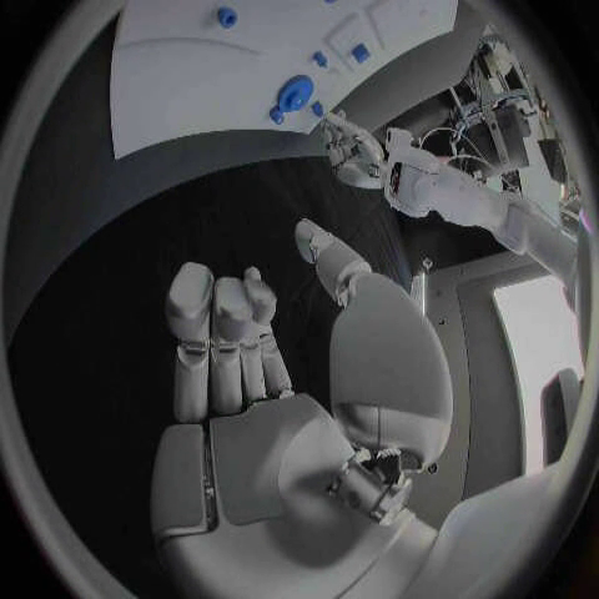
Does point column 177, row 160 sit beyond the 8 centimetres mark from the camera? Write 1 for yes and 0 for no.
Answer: 1
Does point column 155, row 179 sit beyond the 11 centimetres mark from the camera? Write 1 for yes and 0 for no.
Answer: 1
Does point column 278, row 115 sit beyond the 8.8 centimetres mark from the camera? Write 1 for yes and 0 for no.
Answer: 1
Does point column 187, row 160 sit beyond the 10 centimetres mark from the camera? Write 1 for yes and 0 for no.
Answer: 1
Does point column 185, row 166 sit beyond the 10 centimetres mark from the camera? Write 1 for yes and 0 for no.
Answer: 1
